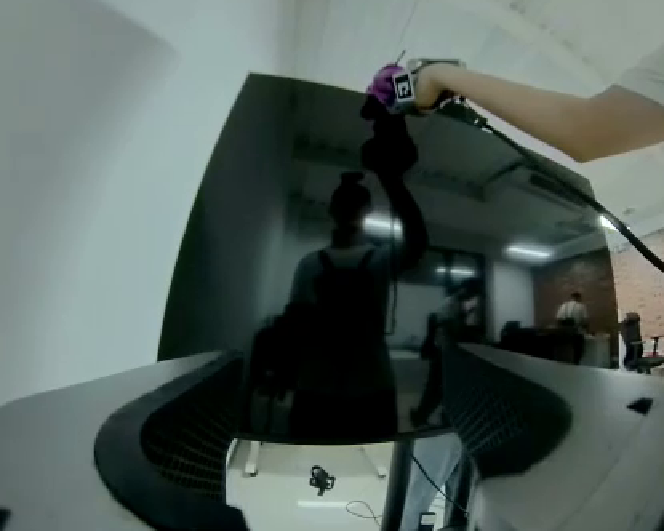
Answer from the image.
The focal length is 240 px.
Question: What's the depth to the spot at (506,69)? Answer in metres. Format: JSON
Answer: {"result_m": 1.149}

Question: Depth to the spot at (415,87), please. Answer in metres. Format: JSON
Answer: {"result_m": 0.343}

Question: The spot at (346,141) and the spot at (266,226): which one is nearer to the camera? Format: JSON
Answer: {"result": "spot at (266,226)"}

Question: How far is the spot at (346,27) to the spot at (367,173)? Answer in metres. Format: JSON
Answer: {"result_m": 1.496}

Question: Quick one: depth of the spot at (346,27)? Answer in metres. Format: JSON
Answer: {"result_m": 1.110}

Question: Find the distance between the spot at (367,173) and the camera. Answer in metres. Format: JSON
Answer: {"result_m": 0.429}

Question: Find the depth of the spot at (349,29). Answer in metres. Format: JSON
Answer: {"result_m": 1.117}

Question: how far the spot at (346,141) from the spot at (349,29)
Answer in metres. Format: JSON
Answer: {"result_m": 1.426}

